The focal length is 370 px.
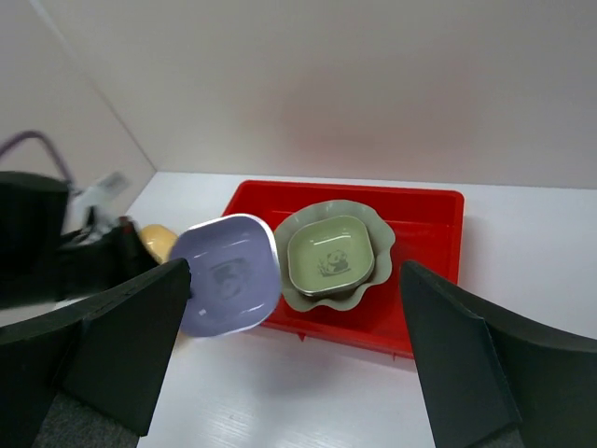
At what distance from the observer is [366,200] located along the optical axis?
0.69m

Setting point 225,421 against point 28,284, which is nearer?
point 28,284

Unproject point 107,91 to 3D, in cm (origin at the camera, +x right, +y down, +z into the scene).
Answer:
(-45.5, -29.8, 82.8)

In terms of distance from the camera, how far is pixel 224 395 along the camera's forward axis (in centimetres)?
56.3

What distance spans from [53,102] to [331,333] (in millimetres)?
728

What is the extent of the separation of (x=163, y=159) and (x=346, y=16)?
62.3cm

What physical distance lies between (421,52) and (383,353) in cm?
45.9

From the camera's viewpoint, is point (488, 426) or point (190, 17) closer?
point (488, 426)

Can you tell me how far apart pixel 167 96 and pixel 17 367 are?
0.82 meters

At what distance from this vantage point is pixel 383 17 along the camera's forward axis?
1.744 feet

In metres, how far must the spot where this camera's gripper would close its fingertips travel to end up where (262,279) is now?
0.31

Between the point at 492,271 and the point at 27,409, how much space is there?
63.5 cm

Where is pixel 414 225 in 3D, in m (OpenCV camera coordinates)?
(0.202, 0.008, 0.685)

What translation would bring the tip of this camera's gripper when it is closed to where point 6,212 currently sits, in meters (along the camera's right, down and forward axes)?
(-0.233, -0.026, 0.138)

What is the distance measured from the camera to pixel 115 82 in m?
0.80

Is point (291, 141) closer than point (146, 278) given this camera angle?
No

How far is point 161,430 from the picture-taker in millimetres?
537

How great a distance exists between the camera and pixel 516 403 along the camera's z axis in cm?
6.7

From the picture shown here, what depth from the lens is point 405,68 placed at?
583 mm

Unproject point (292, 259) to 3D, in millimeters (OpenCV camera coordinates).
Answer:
(-25, 68, 647)

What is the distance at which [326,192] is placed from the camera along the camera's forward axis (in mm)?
707

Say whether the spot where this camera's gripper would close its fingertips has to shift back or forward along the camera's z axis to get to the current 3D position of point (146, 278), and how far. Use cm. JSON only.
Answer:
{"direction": "back", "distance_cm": 3.3}

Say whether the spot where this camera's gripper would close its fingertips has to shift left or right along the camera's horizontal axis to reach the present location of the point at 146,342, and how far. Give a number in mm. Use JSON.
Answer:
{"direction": "left", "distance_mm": 43}

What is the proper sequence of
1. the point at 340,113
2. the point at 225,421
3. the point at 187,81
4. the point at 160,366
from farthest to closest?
the point at 187,81 → the point at 340,113 → the point at 225,421 → the point at 160,366

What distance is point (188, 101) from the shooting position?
77.9cm

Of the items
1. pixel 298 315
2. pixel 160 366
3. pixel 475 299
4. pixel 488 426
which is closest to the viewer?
pixel 488 426

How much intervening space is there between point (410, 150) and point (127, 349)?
679mm
